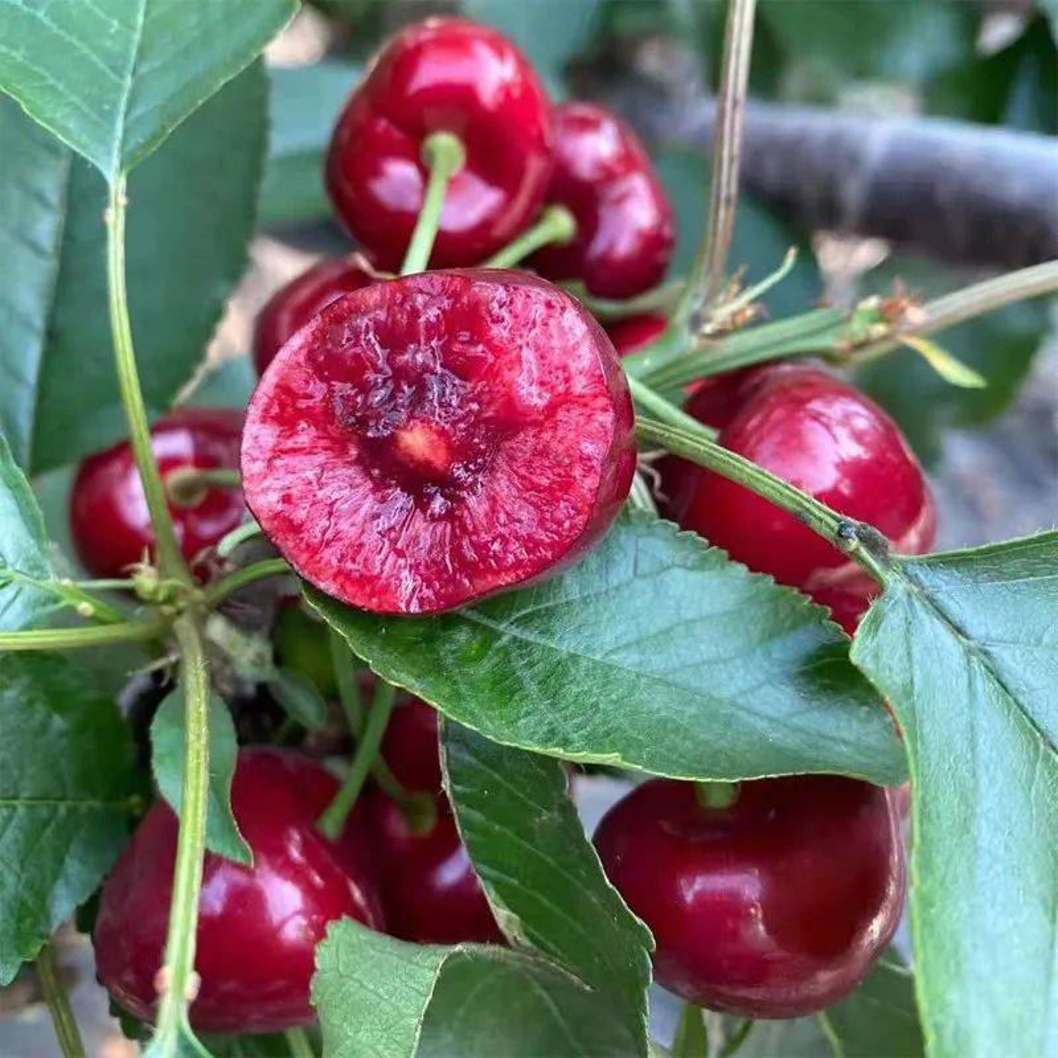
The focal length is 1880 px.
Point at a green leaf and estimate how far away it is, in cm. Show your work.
Pixel: (644, 665)
Edge pixels: (306, 597), (877, 702)
Span in pixels = √((877 - 306)² + (702 - 597)²) = 581 px
Physical span ≈ 4.0 cm
Depth = focal length · physical span / span in pixels = 1880 · 4.0 / 581 = 12.9 cm
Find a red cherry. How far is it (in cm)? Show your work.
Pixel: (438, 441)
Edge pixels: (247, 499), (626, 385)
Span in pixels = √((626 - 247)² + (499 - 385)²) = 396 px
Physical span ≈ 2.7 cm
Depth = focal length · physical span / span in pixels = 1880 · 2.7 / 396 = 12.8 cm
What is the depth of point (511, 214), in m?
0.173
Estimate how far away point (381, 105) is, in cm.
17.0
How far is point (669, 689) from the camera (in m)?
0.128
